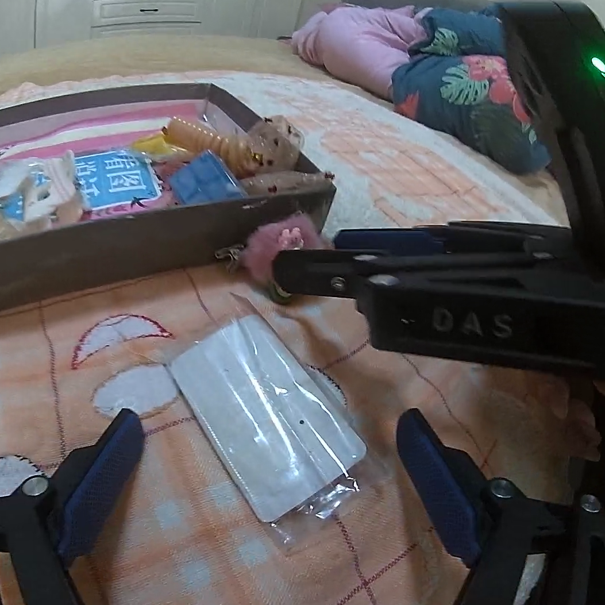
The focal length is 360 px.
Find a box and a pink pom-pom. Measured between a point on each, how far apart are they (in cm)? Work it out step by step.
Box: at (157, 245), depth ≈ 15.3 cm
Pink pom-pom: at (272, 237), depth ≈ 15.6 cm
Difference across the image ≈ 5.2 cm
Depth difference = 15.6 - 15.3 = 0.3 cm
Straight-line distance = sqrt(difference across the image^2 + depth difference^2) = sqrt(5.2^2 + 0.3^2) = 5.2 cm
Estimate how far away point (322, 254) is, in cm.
13.1
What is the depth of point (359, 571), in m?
0.09
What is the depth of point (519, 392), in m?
0.15
